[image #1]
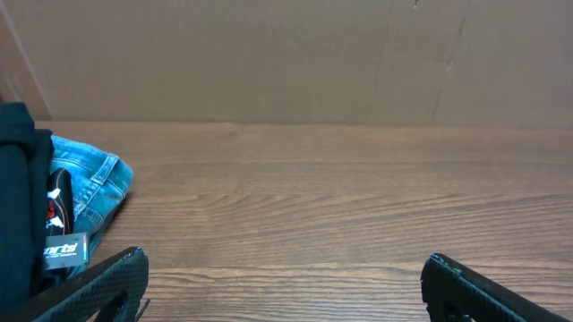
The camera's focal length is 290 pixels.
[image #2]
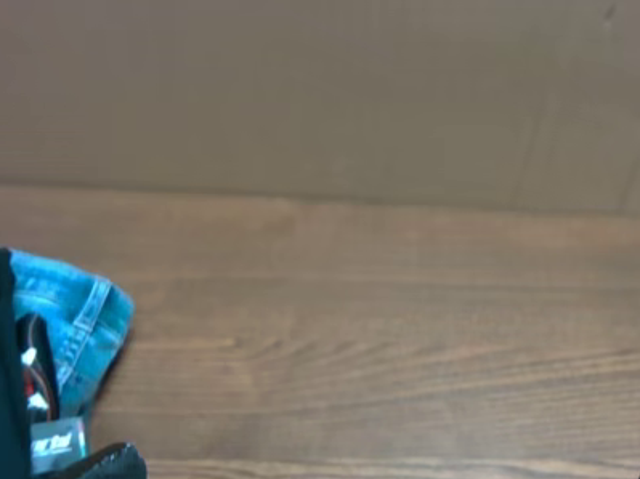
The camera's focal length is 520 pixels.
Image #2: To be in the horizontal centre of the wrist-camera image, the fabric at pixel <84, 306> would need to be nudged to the right.
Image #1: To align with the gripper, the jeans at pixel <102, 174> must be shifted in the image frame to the right.
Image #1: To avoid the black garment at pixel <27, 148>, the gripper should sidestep right.
